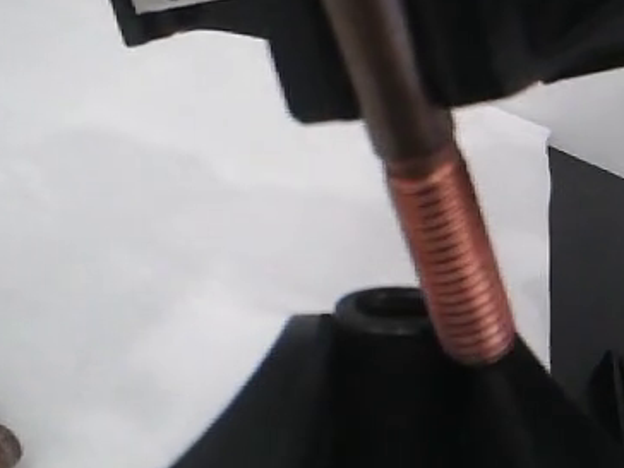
est. distance the black sleeve at [396, 467] to the spot at [131, 467]	20.9 centimeters
direct distance the spot at [6, 376]–the spot at [93, 55]	26.6 centimeters
measured distance the spot at [408, 174] to the spot at [215, 246]	32.5 centimeters
camera range to the spot at [408, 174]	9.3 centimeters
depth at the black sleeve at [396, 467]	10.9 centimeters
straight-line distance the spot at [64, 366] to the spot at [213, 455]	25.6 centimeters
camera-to-spot at [64, 366] distance	32.6 centimeters
the spot at [131, 467] depth from viewpoint	30.1 centimeters
